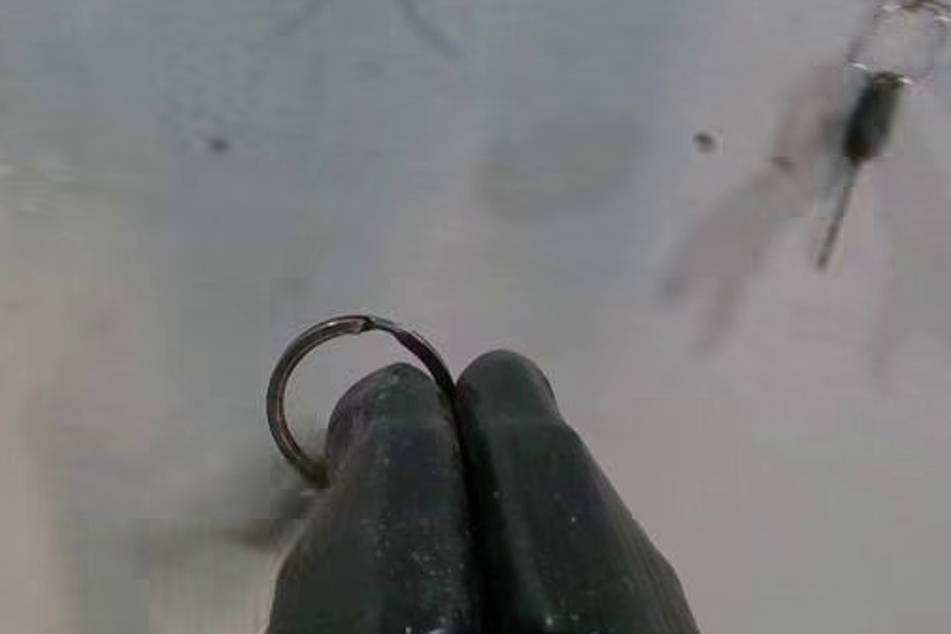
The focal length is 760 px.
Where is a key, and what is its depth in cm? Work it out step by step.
Pixel: (867, 136)
Edge pixels: (822, 268), (887, 73)
Apparent size = sqrt((887 - 822)**2 + (268 - 73)**2) = 206 px
Physical size ~ 7.7 cm
Distance from the camera = focal length * physical size / apparent size = 760 * 7.7 / 206 = 28.4 cm
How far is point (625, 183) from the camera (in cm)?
33.1
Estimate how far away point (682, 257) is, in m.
0.33
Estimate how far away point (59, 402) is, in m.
0.50
